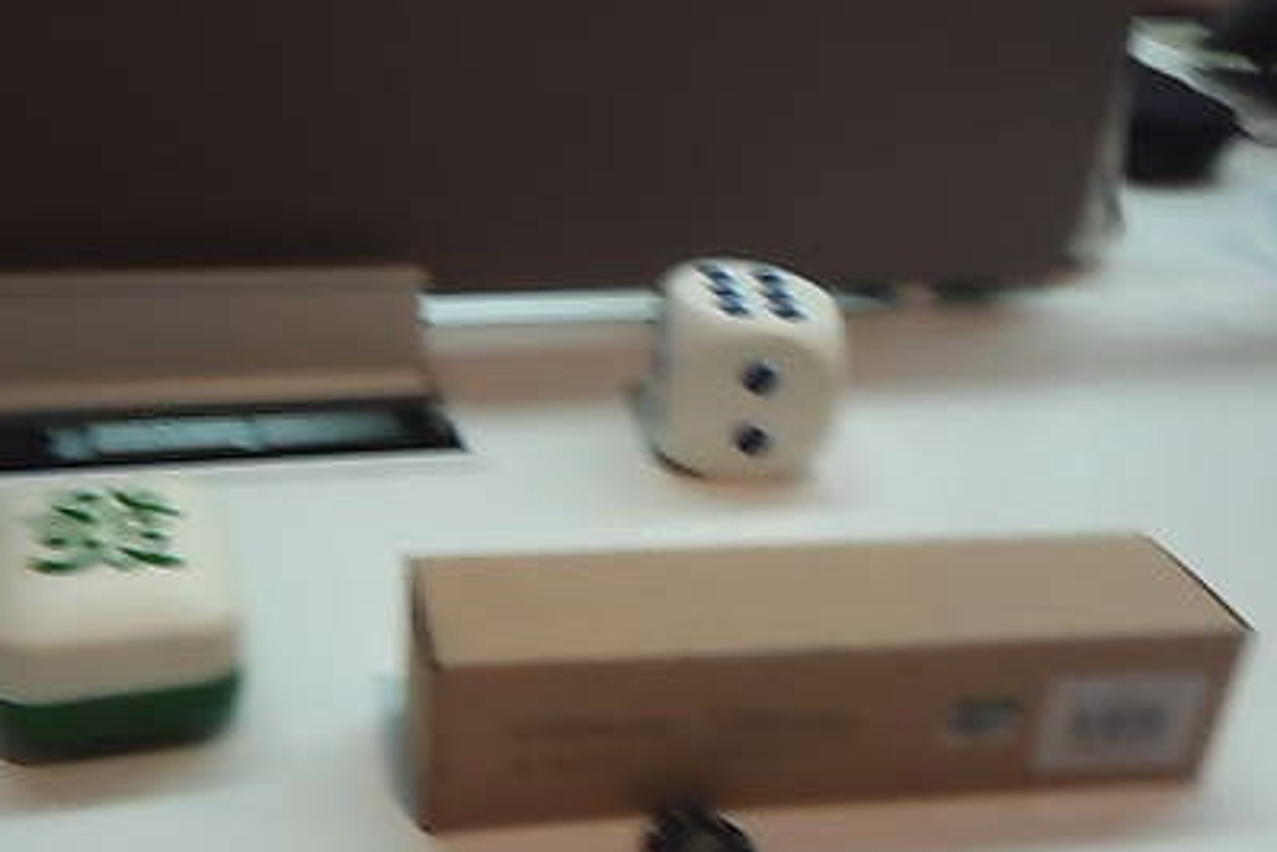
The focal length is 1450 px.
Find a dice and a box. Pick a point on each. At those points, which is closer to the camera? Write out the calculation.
Dice: at (747, 379), depth ≈ 67.2 cm
Box: at (584, 683), depth ≈ 46.6 cm
Depths: 46.6 < 67.2
Answer: box
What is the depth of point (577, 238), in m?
0.803
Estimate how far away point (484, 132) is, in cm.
75.5
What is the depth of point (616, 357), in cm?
80.6
